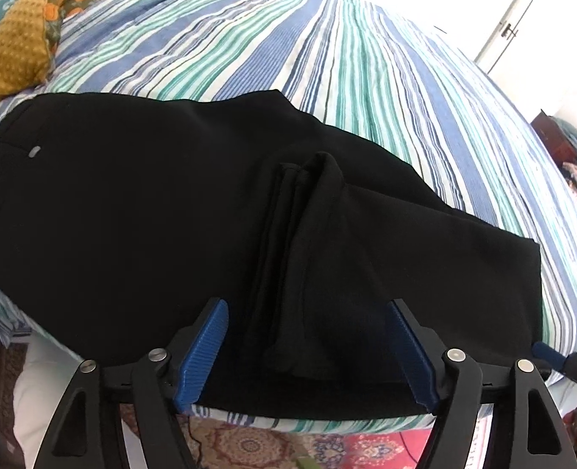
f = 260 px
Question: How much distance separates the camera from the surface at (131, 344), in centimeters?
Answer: 11.1 cm

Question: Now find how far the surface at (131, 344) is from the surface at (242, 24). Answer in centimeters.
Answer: 53.0 cm

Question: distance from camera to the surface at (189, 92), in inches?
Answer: 10.1 in

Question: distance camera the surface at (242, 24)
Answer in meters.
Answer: 0.377 m

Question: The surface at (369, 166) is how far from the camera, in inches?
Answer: 8.2 in

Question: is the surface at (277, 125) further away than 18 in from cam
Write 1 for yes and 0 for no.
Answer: 0

